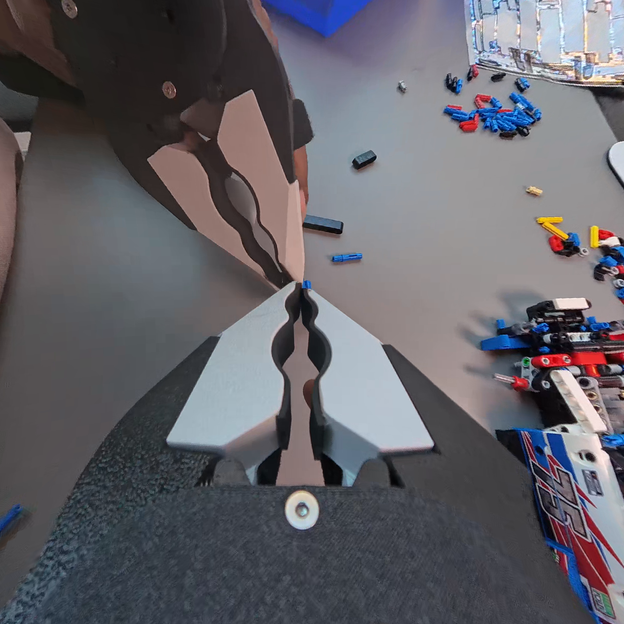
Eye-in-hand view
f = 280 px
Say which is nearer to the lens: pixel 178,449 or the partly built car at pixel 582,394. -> That's pixel 178,449.
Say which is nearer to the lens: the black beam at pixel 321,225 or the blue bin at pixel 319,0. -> That's the black beam.
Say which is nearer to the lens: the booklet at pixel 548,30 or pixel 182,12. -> That's pixel 182,12.
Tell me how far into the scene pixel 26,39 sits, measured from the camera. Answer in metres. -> That's 0.198 m.
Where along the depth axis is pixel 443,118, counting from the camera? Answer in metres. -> Around 0.296 m.
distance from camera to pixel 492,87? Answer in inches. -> 12.6 in.
